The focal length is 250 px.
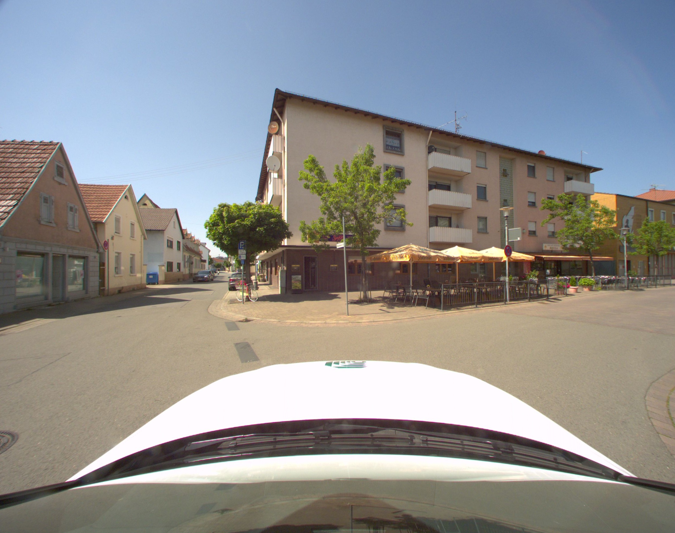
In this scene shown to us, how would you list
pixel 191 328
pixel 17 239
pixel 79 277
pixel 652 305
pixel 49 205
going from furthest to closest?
pixel 79 277 > pixel 49 205 > pixel 652 305 > pixel 17 239 > pixel 191 328

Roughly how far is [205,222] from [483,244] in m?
21.0

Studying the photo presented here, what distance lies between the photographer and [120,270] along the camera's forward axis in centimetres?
1788

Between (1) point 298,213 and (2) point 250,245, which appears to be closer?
(2) point 250,245

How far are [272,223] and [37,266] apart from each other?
1013 cm

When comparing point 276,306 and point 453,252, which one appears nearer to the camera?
point 276,306

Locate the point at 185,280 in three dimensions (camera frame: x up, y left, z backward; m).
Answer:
(-2.20, 22.50, -36.13)

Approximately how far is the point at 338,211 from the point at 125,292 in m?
17.9

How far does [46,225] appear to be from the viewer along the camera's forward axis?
36.7 ft

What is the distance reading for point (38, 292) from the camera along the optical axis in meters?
11.2

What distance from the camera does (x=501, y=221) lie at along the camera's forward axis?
22.9 m

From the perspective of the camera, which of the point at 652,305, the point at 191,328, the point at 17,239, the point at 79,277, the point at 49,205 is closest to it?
the point at 191,328

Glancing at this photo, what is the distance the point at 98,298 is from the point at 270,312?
41.1 ft

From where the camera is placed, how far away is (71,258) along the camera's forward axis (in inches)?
525

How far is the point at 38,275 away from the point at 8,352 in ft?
30.0

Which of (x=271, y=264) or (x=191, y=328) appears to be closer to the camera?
(x=191, y=328)

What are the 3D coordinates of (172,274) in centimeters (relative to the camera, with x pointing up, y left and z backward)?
(-110, 2071, -3084)

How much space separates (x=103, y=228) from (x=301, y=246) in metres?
12.5

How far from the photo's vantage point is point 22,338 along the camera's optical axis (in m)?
6.42

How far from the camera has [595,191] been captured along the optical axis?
31282mm

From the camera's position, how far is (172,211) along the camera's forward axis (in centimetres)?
3084

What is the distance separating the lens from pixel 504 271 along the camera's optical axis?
2309 centimetres

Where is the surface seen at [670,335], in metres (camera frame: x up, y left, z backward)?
(-1.63, -7.70, -5.92)
